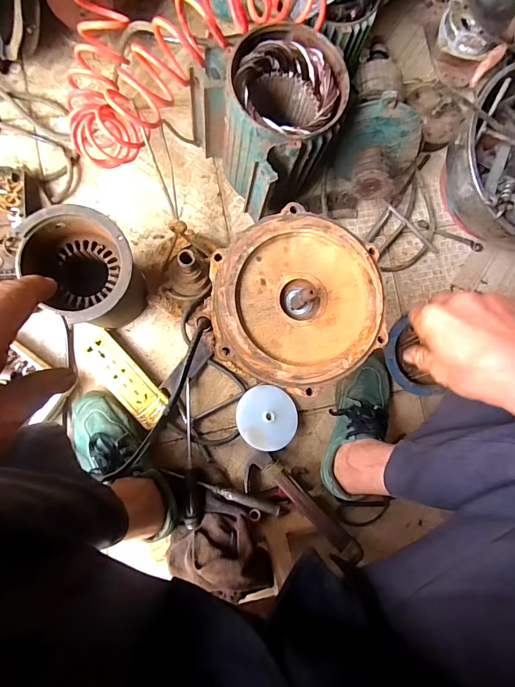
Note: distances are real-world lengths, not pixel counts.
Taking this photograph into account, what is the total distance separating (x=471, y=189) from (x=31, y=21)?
30.13 inches

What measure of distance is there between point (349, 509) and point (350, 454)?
0.541 feet

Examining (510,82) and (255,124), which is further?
(510,82)

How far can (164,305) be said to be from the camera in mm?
632

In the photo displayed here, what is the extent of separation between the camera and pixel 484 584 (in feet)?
1.029

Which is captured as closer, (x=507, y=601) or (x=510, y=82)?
(x=507, y=601)

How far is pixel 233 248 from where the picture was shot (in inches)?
12.17

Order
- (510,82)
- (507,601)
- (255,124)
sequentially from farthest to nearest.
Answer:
(510,82), (255,124), (507,601)

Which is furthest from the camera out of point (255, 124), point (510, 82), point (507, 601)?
point (510, 82)

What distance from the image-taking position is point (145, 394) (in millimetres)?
618

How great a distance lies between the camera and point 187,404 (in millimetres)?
632

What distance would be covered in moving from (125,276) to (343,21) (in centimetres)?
53.7

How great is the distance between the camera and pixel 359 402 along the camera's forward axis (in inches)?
23.96

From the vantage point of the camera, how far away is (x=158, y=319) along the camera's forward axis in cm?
65.5

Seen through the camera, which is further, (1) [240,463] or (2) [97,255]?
(1) [240,463]

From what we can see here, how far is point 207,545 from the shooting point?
569mm

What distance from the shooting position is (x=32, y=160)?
2.149ft

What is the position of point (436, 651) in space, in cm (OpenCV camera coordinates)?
(15.3, 26.4, 31.5)

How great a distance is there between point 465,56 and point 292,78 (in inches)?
16.51

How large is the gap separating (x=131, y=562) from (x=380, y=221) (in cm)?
73.5

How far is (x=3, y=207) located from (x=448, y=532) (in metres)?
0.782

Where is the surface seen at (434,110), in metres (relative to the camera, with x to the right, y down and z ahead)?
(0.342, -0.452, 0.712)

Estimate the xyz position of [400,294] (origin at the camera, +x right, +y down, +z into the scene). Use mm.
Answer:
(282, -97, 727)
